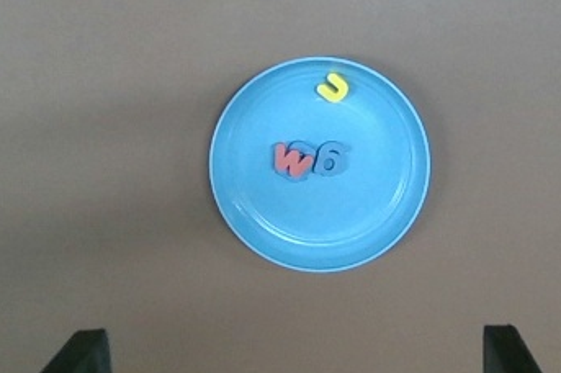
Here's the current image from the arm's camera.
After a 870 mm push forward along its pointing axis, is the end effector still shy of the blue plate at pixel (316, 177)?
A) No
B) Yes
A
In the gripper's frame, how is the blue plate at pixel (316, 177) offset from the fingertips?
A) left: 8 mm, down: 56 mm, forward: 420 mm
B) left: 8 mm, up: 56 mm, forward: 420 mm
A
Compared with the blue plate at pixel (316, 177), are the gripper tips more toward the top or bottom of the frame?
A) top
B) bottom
B
